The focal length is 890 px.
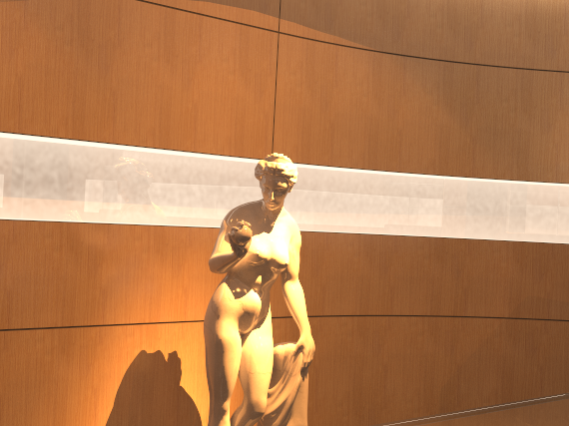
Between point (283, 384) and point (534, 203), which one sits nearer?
point (283, 384)

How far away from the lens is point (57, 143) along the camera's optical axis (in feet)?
14.0

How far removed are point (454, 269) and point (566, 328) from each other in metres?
0.88

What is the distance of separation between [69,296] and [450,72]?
2912 mm

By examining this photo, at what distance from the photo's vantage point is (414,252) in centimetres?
572

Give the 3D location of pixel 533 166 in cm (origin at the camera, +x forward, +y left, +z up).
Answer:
(592, -166, 31)

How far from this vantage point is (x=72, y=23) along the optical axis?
4.29 m

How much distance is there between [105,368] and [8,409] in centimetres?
53

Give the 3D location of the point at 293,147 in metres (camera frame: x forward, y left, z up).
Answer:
(5.25, -0.06, 0.39)

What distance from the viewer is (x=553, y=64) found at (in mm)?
5936

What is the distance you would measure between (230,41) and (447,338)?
2.41 metres

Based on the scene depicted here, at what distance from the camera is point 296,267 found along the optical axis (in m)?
4.43

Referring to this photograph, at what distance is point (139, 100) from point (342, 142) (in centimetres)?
144

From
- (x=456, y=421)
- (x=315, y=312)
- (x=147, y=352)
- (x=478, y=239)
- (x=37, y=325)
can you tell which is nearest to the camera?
(x=456, y=421)

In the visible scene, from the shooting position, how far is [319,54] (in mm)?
5349

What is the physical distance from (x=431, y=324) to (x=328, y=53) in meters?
1.87

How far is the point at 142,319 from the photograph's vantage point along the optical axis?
4.60 metres

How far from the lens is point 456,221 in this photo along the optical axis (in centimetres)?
582

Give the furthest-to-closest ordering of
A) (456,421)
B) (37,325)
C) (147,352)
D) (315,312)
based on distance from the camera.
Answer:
(315,312)
(147,352)
(37,325)
(456,421)

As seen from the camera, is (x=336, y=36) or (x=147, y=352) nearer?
(x=147, y=352)

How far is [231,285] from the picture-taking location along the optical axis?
14.0 ft

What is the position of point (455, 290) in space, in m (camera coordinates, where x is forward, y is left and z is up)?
(5.82, -1.12, -0.51)

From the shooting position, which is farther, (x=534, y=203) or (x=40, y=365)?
(x=534, y=203)
